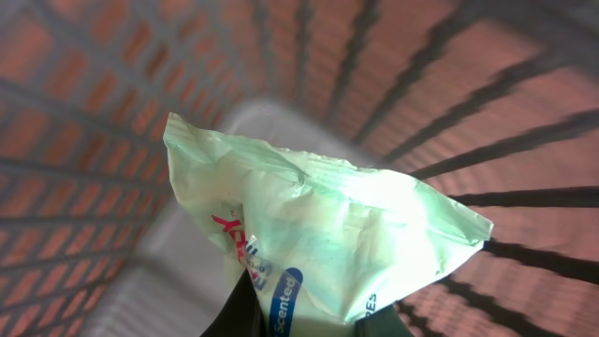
Operator: Which one is deeper in the image, the surface at 168,270 or the surface at 447,53?
Robot: surface at 168,270
Operator: Which one is deeper in the image, the surface at 185,299 or the surface at 325,33?
Robot: surface at 185,299
Operator: Which one is deeper in the image, the surface at 310,297 or the surface at 438,206?
Robot: surface at 438,206
